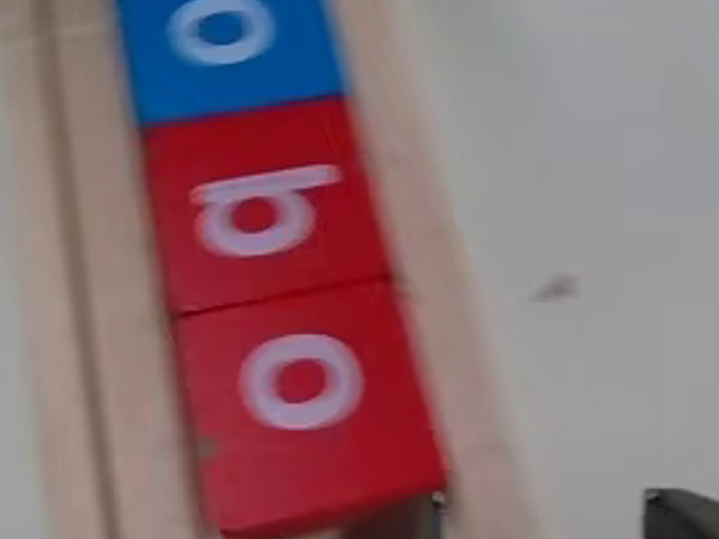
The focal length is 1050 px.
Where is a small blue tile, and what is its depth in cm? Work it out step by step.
Pixel: (226, 30)
Endpoints: (126, 44), (325, 11)
Size in the image = sqrt((325 - 126)**2 + (44 - 11)**2) = 202 px
True size ~ 3.0 cm
Depth = focal length * true size / size in the image = 1050 * 3.0 / 202 = 15.6 cm
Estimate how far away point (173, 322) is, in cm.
13.9
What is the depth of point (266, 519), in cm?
12.7
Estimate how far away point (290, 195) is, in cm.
14.6
